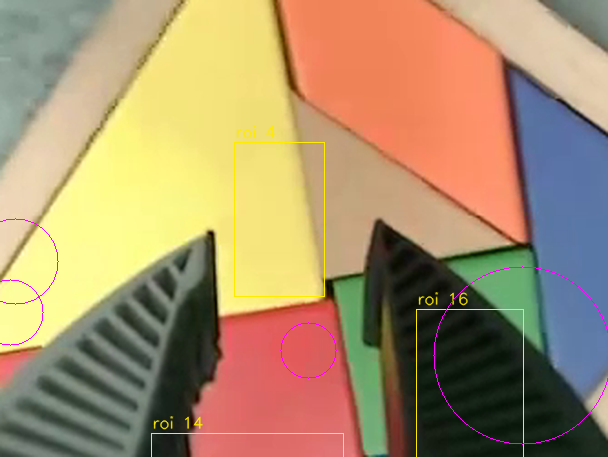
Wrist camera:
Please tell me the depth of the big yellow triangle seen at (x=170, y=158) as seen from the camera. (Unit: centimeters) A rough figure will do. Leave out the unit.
14

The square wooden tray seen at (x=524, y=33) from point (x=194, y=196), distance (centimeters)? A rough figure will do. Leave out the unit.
6

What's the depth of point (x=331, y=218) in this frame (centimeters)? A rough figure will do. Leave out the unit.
14

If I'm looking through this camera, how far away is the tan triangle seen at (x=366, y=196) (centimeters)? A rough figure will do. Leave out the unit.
14

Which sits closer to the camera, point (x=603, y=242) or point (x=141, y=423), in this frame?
point (x=141, y=423)

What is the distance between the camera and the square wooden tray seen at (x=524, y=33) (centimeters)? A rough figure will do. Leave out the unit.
13

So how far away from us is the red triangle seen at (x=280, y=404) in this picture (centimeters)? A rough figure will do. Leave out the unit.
15

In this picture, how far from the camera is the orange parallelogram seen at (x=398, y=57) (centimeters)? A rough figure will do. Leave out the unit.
14

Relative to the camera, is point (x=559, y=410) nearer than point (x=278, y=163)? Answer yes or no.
yes

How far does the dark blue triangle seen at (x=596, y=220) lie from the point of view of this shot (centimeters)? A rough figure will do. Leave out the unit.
15

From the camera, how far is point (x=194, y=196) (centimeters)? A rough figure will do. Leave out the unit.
14

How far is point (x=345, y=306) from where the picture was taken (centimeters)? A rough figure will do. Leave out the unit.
15

